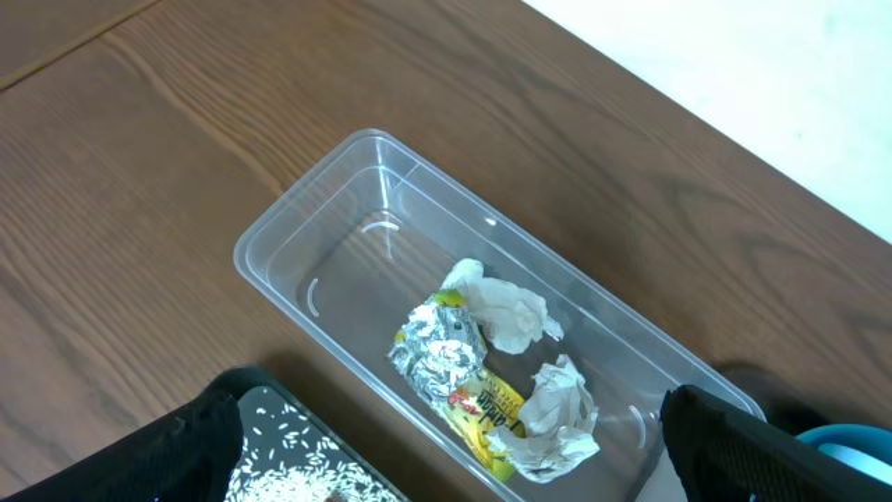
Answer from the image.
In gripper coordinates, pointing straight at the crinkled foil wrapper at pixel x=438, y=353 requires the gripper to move down.
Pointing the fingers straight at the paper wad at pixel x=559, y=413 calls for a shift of 7.8 centimeters to the right and 16.9 centimeters down.
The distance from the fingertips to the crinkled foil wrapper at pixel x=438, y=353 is 22.3 centimeters.
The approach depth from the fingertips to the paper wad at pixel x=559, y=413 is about 16.5 centimeters.
